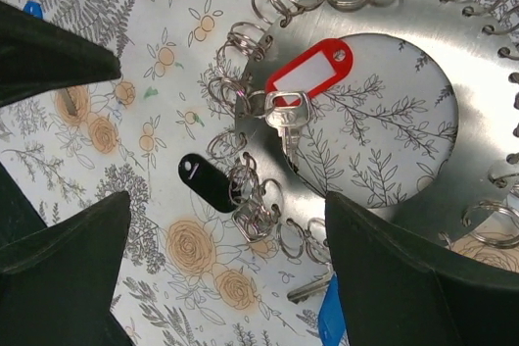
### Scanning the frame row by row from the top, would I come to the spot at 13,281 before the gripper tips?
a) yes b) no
b)

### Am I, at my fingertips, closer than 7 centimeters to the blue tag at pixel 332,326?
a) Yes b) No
b)

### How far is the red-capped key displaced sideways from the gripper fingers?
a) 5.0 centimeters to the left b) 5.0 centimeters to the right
b)

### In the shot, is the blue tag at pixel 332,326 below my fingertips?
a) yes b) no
a)

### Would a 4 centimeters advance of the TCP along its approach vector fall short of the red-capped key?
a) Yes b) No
a)

